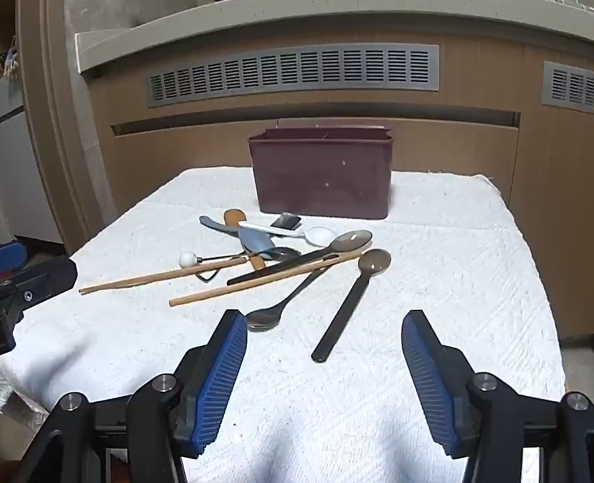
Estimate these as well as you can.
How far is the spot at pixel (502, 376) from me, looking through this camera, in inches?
about 7.8 in
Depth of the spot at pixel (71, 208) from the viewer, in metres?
about 0.710 m
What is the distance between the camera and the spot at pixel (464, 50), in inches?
about 17.1 in
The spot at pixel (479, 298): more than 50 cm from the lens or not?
nope
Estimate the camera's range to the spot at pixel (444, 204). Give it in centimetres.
about 44.2 cm
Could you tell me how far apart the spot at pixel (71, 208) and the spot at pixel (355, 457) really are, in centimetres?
about 83.7 cm
